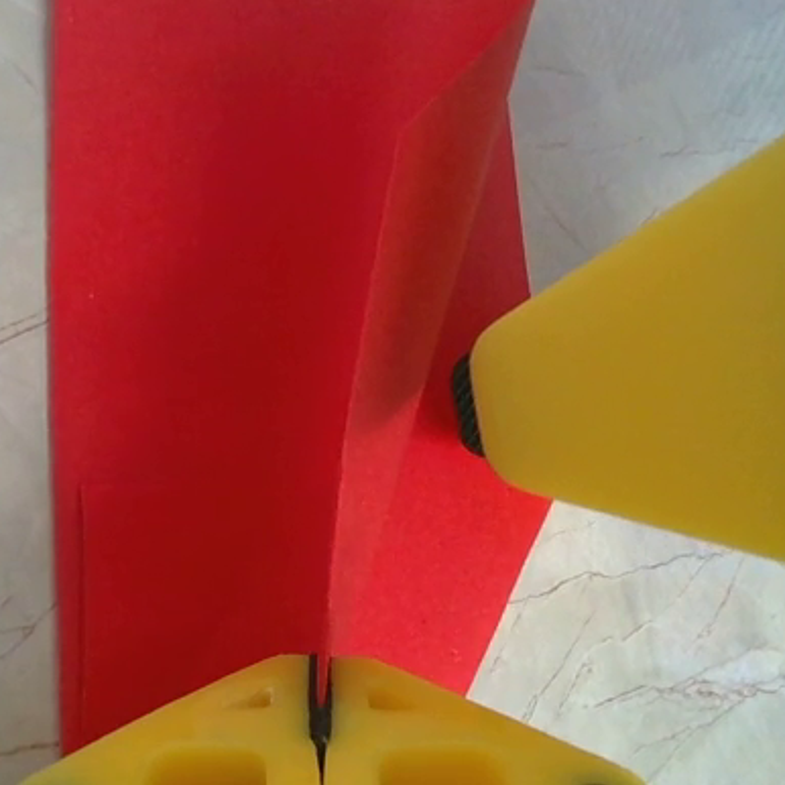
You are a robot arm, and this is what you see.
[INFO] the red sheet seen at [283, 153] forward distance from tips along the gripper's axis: 2.1 inches.
